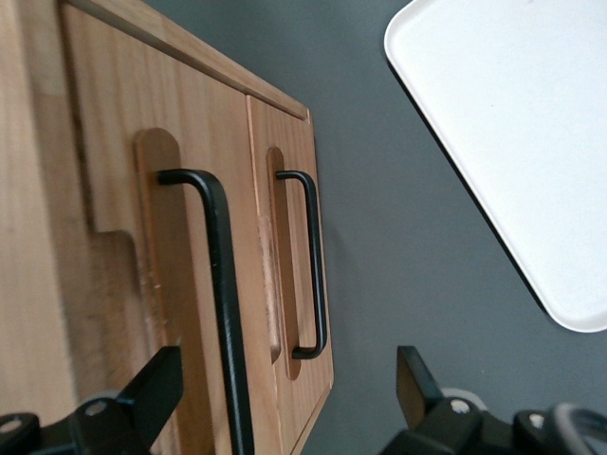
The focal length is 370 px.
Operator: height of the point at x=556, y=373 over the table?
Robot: 0.0 in
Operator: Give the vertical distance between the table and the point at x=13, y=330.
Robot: 13.4 in
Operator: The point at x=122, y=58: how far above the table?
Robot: 11.4 in
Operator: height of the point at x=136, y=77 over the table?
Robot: 11.1 in
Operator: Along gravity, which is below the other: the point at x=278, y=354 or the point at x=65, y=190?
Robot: the point at x=278, y=354
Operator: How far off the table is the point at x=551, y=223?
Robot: 0.0 in
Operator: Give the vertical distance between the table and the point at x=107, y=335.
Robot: 12.7 in
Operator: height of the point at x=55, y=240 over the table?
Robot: 13.2 in
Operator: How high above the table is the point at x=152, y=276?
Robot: 11.6 in
